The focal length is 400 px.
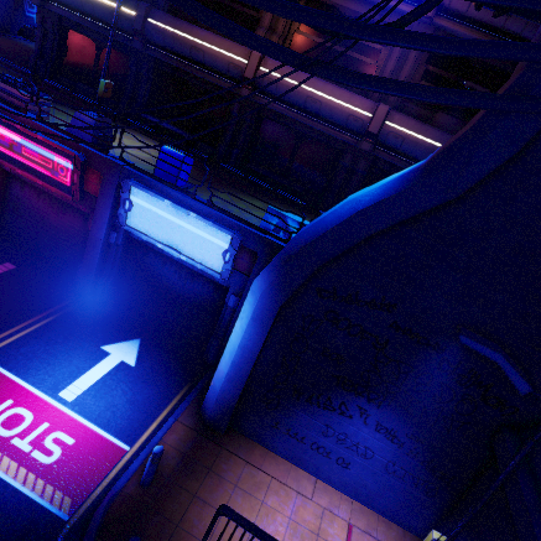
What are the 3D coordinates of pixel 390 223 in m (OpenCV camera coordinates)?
(2.36, -0.94, 7.55)

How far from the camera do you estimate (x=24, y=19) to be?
25920mm

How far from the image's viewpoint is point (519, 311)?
7.63m

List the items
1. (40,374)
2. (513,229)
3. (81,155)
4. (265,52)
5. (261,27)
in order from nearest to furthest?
(265,52), (513,229), (40,374), (81,155), (261,27)

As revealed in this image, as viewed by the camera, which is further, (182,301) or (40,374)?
(182,301)

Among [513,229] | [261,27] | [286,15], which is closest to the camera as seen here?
[286,15]

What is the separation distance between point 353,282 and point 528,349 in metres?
3.68

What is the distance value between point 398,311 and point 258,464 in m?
5.31

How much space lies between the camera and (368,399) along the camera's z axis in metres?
9.39

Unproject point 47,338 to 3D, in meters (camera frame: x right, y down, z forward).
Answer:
(-6.16, 1.82, 11.64)

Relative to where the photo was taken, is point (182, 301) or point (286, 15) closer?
point (286, 15)

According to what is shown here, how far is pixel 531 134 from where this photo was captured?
20.6ft

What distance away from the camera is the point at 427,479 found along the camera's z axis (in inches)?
377

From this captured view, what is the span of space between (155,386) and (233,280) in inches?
142

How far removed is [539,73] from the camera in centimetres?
604

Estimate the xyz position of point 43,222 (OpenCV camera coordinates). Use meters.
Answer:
(-7.81, -1.75, 14.12)

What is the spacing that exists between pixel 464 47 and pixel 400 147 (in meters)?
10.5

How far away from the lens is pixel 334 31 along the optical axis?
13.4 ft

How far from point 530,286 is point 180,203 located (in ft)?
27.7

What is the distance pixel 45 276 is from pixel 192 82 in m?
9.50

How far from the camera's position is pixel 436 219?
7.55 meters

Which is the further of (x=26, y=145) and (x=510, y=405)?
(x=26, y=145)

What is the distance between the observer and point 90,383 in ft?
35.8
